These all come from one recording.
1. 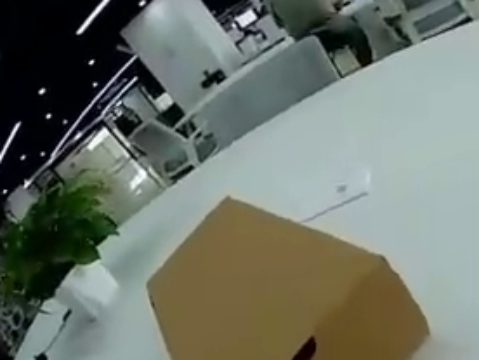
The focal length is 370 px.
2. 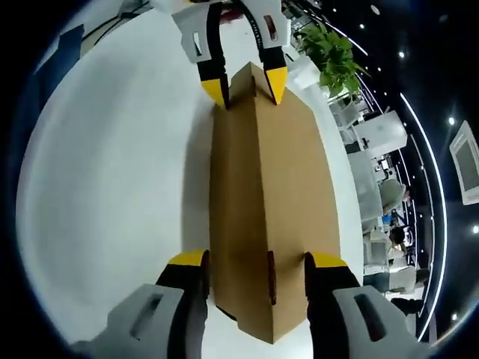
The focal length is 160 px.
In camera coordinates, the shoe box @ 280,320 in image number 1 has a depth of 21.9 cm.
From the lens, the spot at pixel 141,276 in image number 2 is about 10.7 cm away.
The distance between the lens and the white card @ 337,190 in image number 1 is 49.5 cm.
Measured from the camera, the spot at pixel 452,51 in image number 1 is 66.8 cm away.
